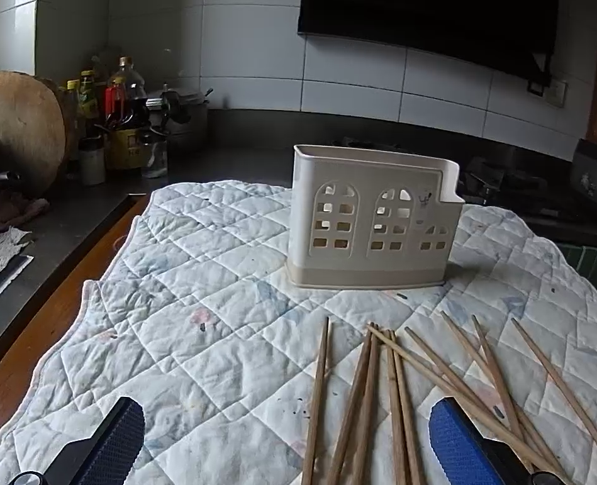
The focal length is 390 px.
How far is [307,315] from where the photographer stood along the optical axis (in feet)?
1.221

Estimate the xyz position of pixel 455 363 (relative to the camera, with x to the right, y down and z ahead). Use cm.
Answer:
(14.5, 10.7, 32.2)

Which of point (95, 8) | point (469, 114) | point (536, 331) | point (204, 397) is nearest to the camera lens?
point (204, 397)

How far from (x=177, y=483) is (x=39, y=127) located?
28.11 inches

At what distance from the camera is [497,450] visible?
0.239ft

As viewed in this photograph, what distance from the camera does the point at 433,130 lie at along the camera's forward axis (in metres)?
1.240

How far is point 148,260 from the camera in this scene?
45.3 centimetres

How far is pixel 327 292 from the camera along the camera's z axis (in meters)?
0.413

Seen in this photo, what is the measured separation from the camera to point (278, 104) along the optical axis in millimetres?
1209

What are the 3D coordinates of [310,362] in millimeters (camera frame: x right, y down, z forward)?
(10, 99, 312)

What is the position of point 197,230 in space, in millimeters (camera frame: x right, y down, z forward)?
(-144, -19, 544)

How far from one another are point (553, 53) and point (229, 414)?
1.598 metres

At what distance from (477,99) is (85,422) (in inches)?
55.75

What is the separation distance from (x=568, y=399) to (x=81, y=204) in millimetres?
825

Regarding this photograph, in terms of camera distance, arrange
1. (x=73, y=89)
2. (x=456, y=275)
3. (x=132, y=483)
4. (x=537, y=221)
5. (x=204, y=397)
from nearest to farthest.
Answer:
(x=132, y=483)
(x=204, y=397)
(x=456, y=275)
(x=73, y=89)
(x=537, y=221)

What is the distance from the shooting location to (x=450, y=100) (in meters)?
1.216

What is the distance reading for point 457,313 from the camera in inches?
15.58

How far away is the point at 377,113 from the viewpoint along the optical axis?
1.236m

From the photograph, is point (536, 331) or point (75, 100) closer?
point (536, 331)

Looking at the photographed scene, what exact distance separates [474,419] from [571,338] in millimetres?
221

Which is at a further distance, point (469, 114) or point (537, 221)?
point (469, 114)

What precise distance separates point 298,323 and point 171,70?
1085 millimetres

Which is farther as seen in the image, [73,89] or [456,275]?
[73,89]
